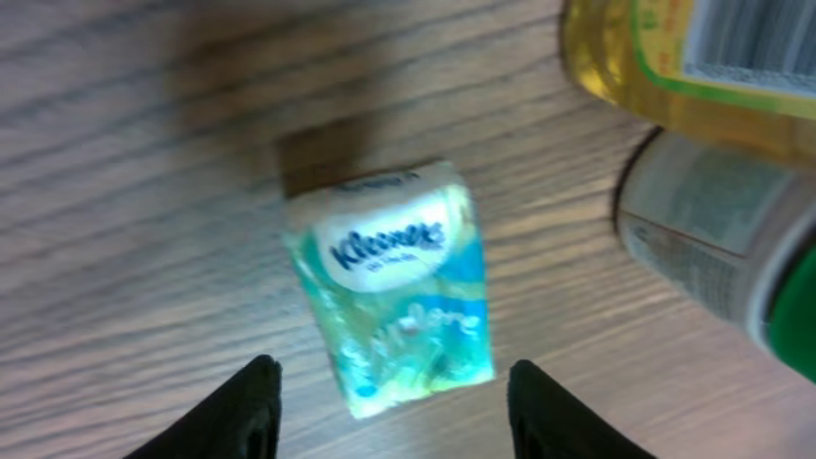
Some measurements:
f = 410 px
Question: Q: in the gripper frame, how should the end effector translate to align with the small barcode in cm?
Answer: right by 6.5, up by 7.2

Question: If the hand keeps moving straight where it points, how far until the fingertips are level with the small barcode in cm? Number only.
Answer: 1.3

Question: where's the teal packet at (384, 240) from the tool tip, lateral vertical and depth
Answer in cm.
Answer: left by 0.5, up by 2.3, forward by 2.5

